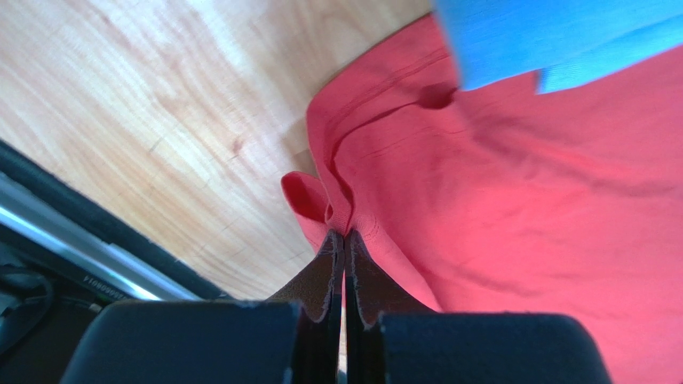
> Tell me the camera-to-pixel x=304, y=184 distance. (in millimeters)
approx. 199 mm
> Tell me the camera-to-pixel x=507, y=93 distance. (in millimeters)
approx. 183 mm
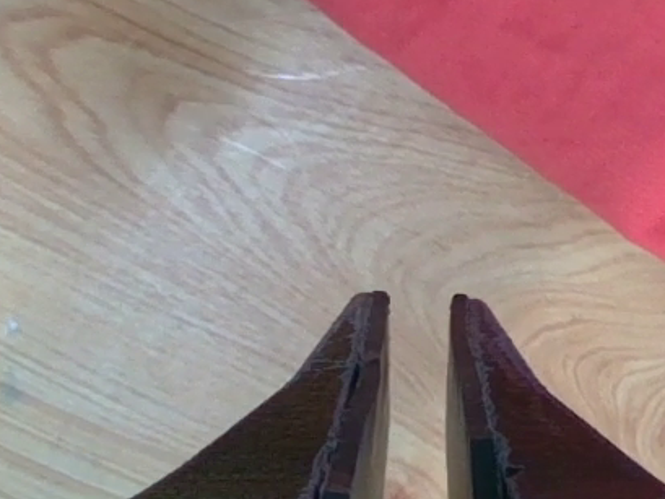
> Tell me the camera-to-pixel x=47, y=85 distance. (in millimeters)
approx. 186 mm
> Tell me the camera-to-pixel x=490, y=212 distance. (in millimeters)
approx. 222 mm
